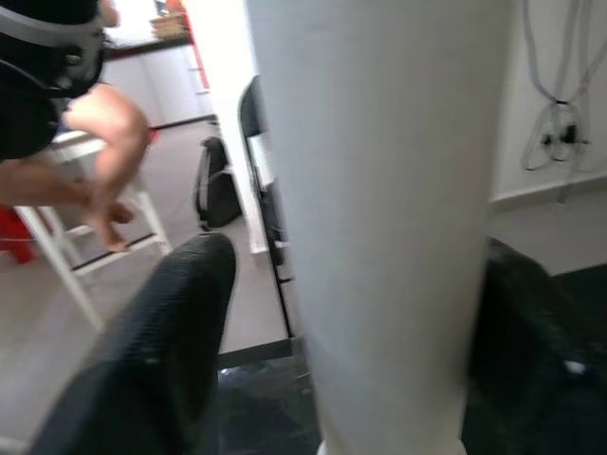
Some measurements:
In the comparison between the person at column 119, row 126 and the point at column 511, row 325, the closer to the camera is the point at column 511, row 325.
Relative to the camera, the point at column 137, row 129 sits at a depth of 94.8 cm.
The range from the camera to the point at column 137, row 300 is 6.4 cm.
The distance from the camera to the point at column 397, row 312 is 6.1 cm.
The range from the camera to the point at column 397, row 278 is 5.8 cm.
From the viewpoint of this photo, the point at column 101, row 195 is 103.4 cm away.
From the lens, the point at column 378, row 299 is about 6.1 cm away.
